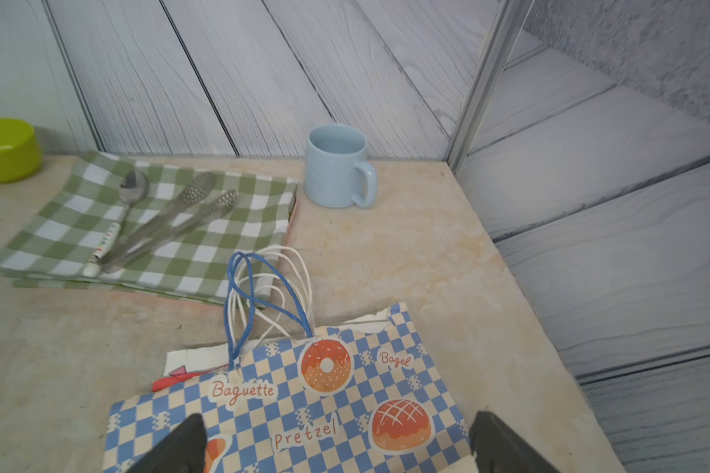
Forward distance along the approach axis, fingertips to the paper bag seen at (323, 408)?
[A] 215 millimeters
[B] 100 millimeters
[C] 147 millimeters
[B] 100 millimeters
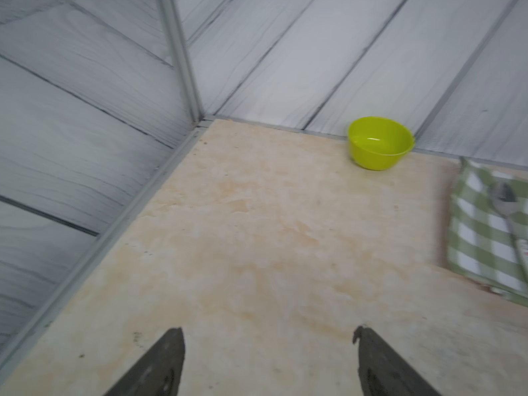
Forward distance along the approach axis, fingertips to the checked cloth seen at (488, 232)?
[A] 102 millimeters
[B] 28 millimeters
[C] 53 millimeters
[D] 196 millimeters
[D] 196 millimeters
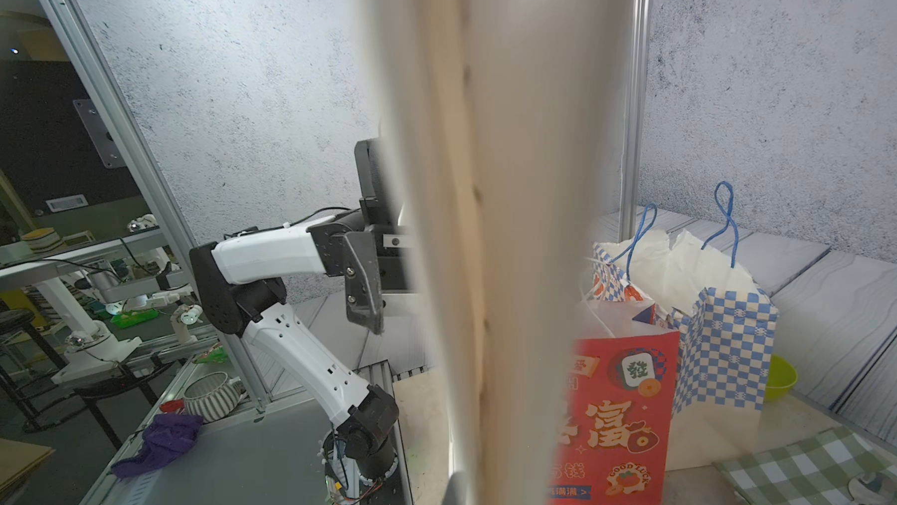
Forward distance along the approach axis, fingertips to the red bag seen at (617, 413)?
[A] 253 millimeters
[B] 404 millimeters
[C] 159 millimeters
[A] 253 millimeters
